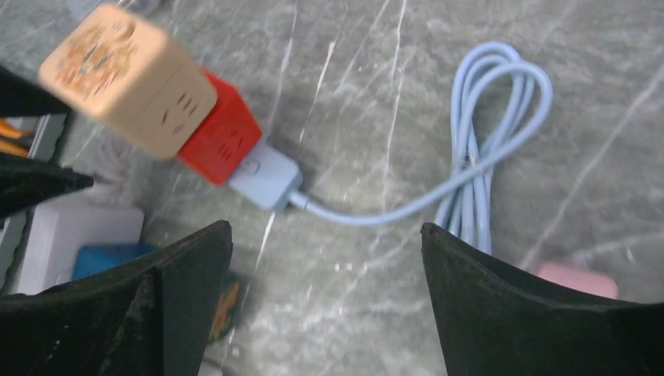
Question: How much more distant than the point at column 107, row 86 is the point at column 364, row 187 in inches?
Answer: 4.7

Question: How far away does the point at column 568, row 26 sit from the point where this was shot in inches?
Answer: 9.8

Question: please estimate depth for the point at column 263, row 228
Use inches.
Answer: 11.9

Question: Estimate how far from the lens the point at column 585, row 227 is. Use inches.
Answer: 9.3

Question: What's the spatial distance between the point at column 263, row 228 and the point at column 568, row 26 in inches?
Answer: 11.4

Question: closer one? the point at column 401, row 222 / the point at column 130, row 69
Answer: point at column 130, row 69

